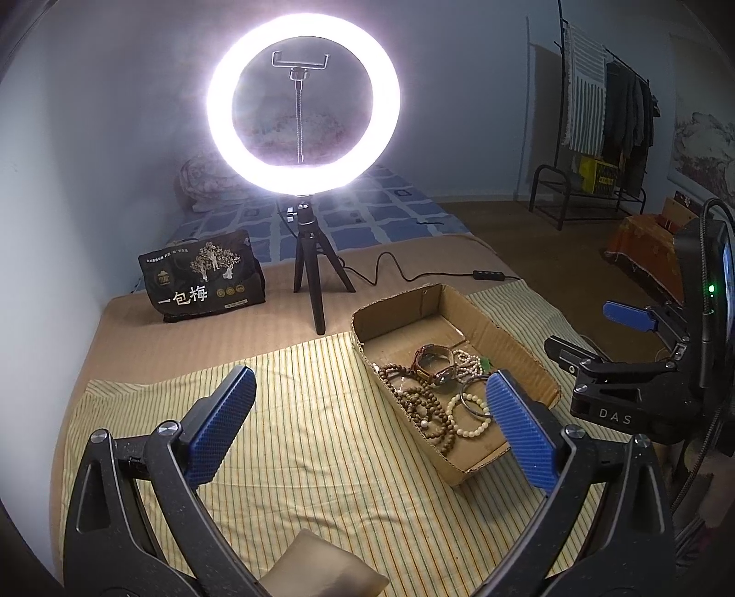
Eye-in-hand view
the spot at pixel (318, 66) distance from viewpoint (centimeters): 25.1
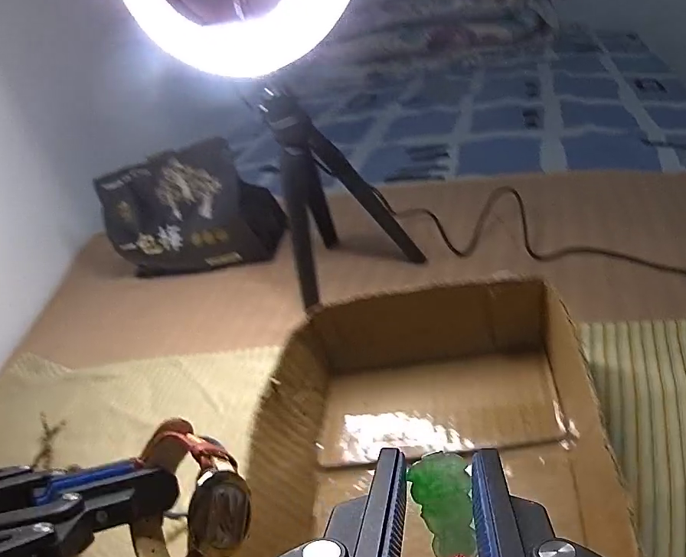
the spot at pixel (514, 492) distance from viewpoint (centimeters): 22.3
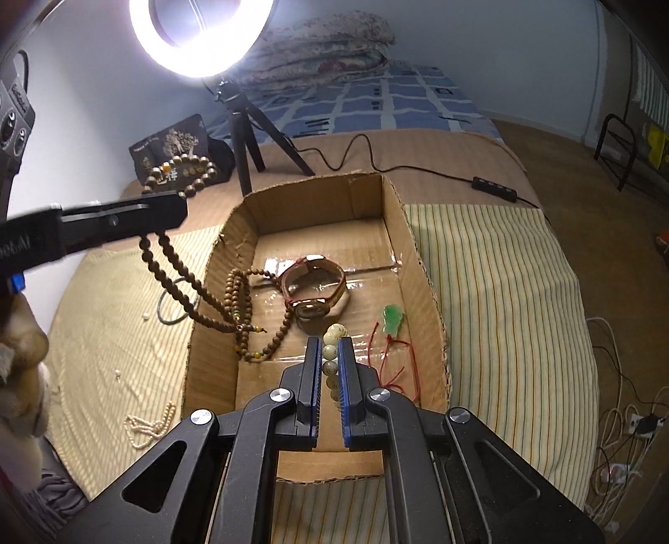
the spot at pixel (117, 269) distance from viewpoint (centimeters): 35.6
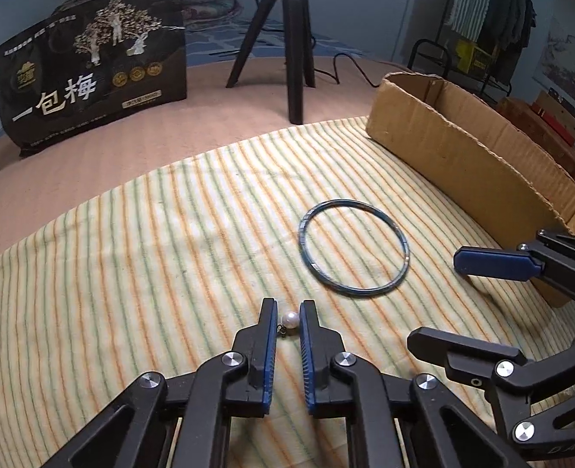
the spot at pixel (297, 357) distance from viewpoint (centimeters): 10.9
